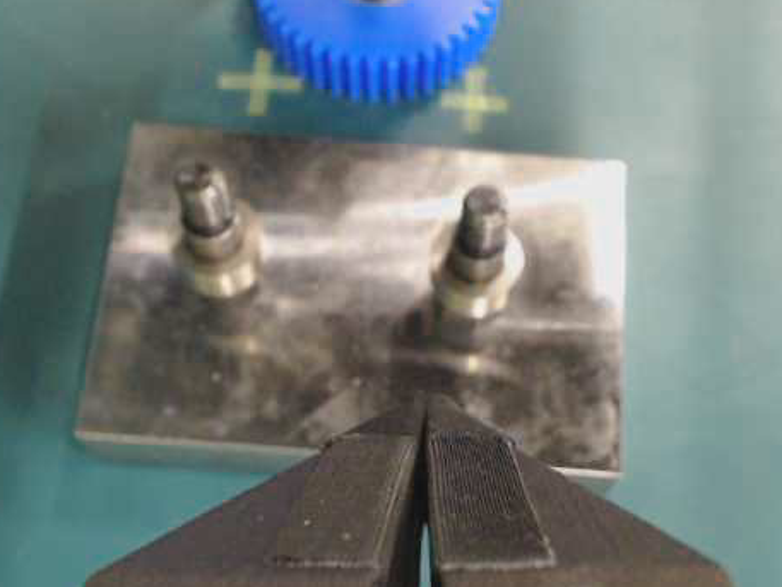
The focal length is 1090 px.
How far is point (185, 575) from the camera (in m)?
0.086
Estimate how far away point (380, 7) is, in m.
0.342
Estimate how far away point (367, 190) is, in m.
0.323
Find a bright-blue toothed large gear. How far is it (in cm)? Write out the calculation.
Position in the image: (356, 48)
Opposite edges: (269, 41), (486, 41)
Size in the image = 486 − 269 = 217 px
Actual size ≈ 7.1 cm
Depth = focal length × actual size / size in the image = 1090 × 7.1 / 217 = 35.7 cm
